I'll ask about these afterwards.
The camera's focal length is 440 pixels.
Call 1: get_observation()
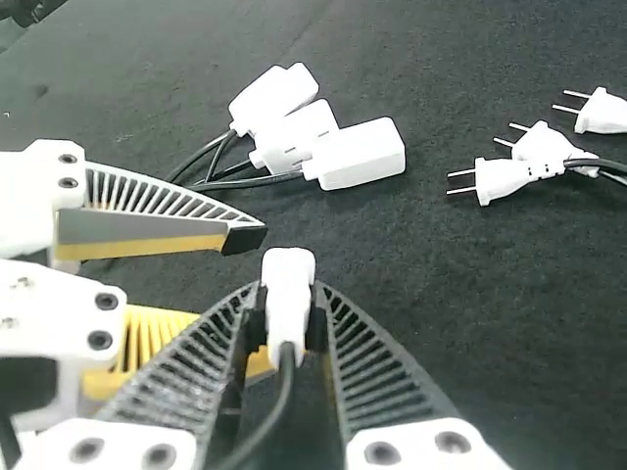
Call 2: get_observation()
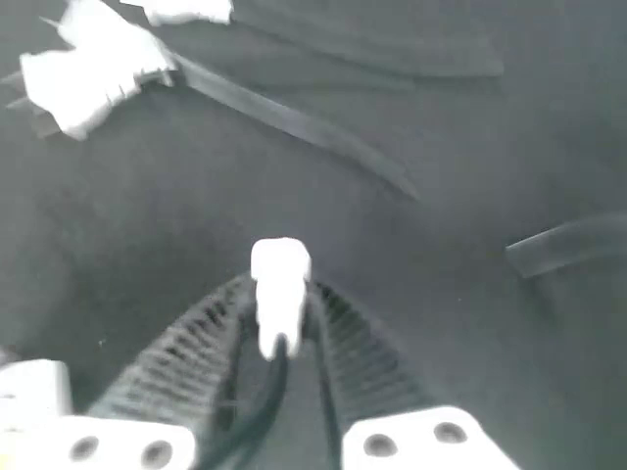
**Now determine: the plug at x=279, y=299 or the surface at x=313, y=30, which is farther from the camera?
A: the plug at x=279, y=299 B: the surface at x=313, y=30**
B

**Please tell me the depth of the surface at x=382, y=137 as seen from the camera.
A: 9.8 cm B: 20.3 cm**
B

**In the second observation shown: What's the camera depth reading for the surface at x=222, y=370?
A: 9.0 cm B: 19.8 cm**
A

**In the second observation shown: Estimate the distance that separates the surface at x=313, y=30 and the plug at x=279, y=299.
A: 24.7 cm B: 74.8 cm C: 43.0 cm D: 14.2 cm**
D

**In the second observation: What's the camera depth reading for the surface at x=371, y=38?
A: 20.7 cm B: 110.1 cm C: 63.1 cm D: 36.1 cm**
A

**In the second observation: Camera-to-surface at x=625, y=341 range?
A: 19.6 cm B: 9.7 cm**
A

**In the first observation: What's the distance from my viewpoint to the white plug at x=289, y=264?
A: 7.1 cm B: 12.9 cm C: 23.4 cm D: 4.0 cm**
B

